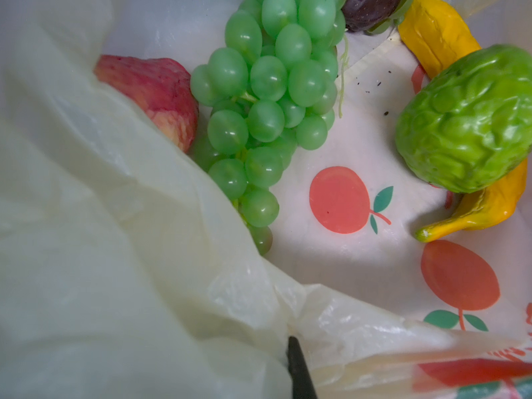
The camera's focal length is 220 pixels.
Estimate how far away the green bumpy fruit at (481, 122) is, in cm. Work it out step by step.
Physical span ≈ 5.7 cm
Opposite edges: (436, 77), (520, 161)
Span in the image = √((520 - 436)² + (161 - 77)²) = 119 px
Distance from the camera = focal length · physical span / span in the image = 220 · 5.7 / 119 = 10.5 cm
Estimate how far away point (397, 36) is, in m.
0.17
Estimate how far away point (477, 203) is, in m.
0.14
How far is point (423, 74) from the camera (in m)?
0.17
